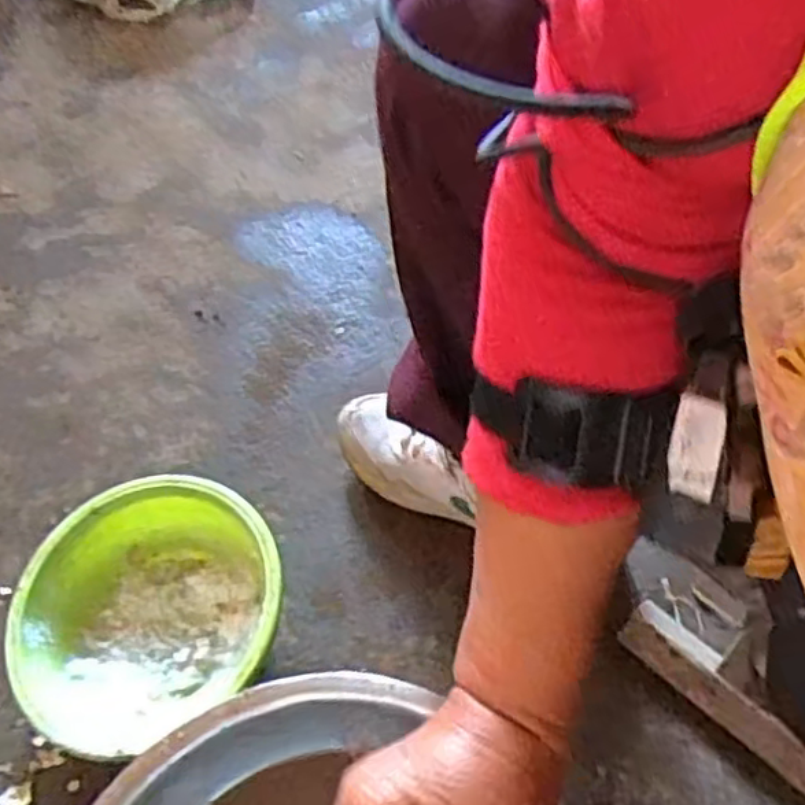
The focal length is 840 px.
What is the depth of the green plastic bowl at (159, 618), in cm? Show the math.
Opposite edges: (141, 477), (139, 755)
Actual span ≈ 20.8 cm
Span in the image = √((141 - 139)² + (755 - 477)²) = 278 px
Distance from the camera = focal length × actual span / span in the image = 840 × 20.8 / 278 = 62.8 cm
